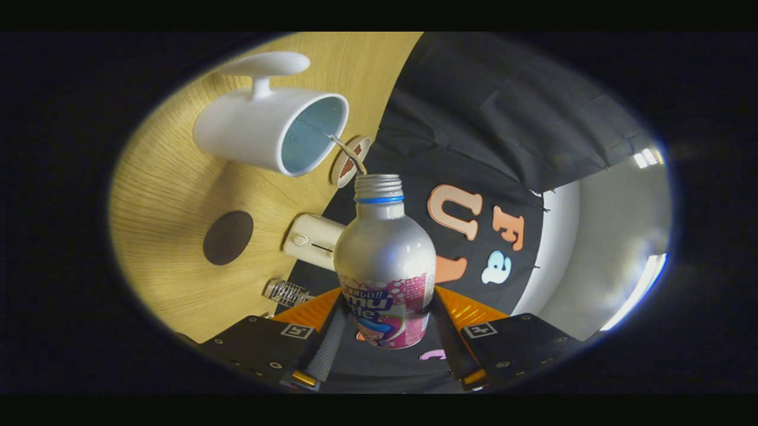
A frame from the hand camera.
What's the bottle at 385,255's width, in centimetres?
6.1 centimetres

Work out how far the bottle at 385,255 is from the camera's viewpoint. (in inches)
3.9 inches

